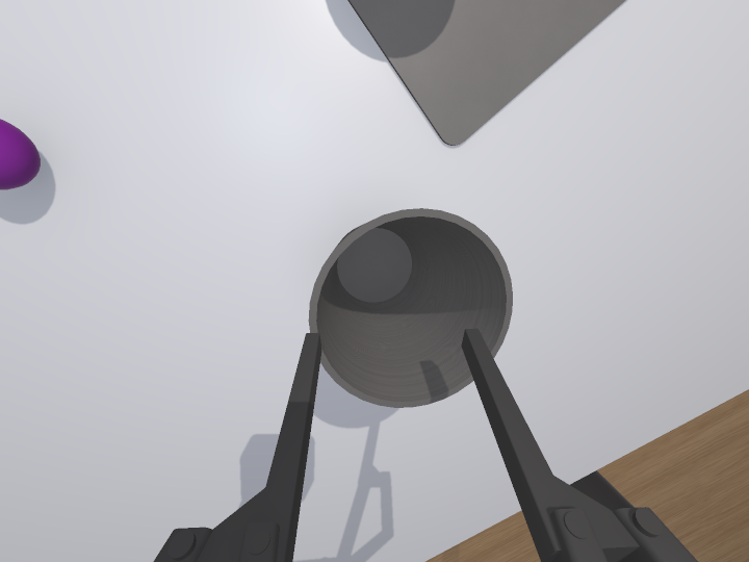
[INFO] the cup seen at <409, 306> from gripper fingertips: 3.7 in
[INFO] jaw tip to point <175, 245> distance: 6.6 in
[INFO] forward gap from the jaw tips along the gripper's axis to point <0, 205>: 3.9 in
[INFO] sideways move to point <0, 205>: Left 8.7 in
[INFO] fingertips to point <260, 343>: 5.7 in
